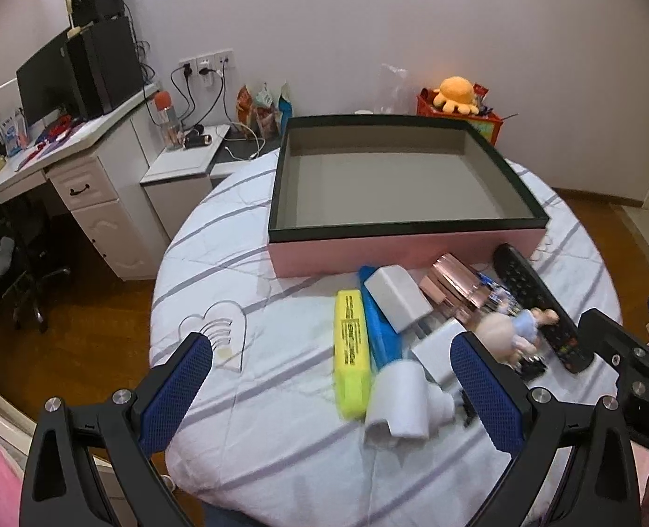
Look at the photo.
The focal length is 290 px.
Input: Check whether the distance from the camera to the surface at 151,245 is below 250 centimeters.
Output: Yes.
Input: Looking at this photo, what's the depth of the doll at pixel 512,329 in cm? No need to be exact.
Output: 19
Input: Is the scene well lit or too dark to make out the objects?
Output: It is well lit
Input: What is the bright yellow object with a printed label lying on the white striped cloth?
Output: A highlighter pen
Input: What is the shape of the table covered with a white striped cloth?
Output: Round
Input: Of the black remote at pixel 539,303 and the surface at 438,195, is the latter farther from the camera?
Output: Yes.
